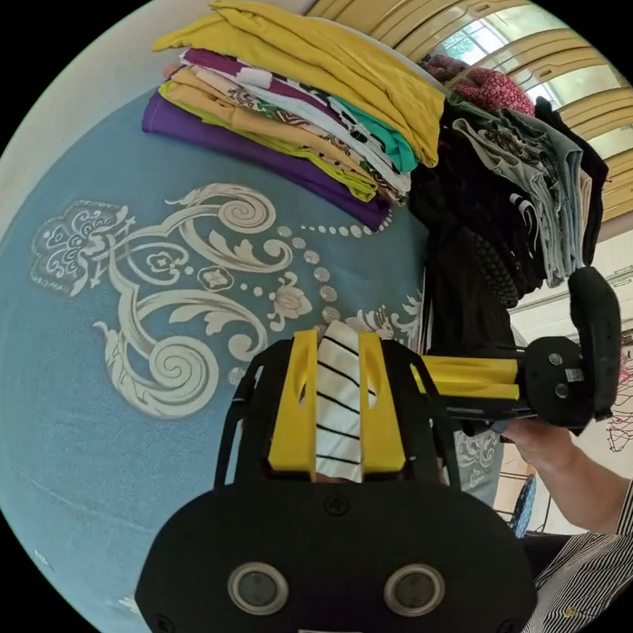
Input: Find the distance between the spot at pixel column 306, row 509 and the camera.
Output: ~1.6 inches
Input: What's the camera depth reading for the spot at pixel column 355, row 270?
Output: ~9.1 inches
Input: What's the range from the camera to the spot at pixel column 338, row 488?
Output: ~1.8 inches
Input: Compare the spot at pixel column 289, row 230 with the spot at pixel column 221, row 379: which one is closer to the camera?
Output: the spot at pixel column 221, row 379
Input: Depth reading at the spot at pixel column 178, row 408?
Output: ~4.9 inches
Input: Quick check: how far is the spot at pixel column 178, row 408 from the spot at pixel column 227, row 187?
Output: ~8.0 inches
